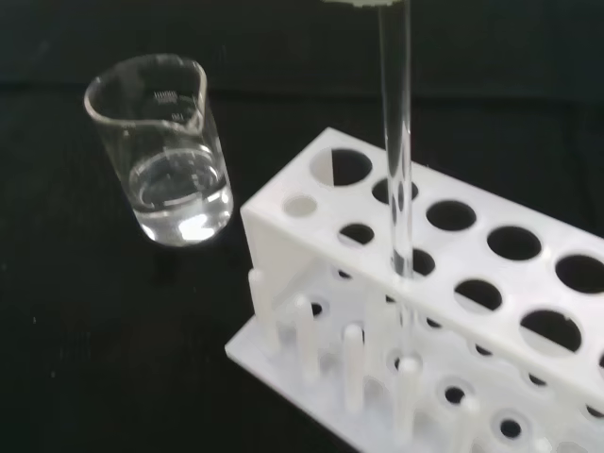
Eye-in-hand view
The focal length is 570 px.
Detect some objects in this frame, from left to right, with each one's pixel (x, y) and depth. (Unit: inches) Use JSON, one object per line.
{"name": "glass beaker", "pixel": [152, 115], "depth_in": 14.4}
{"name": "white test tube rack", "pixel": [494, 343], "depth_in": 8.3}

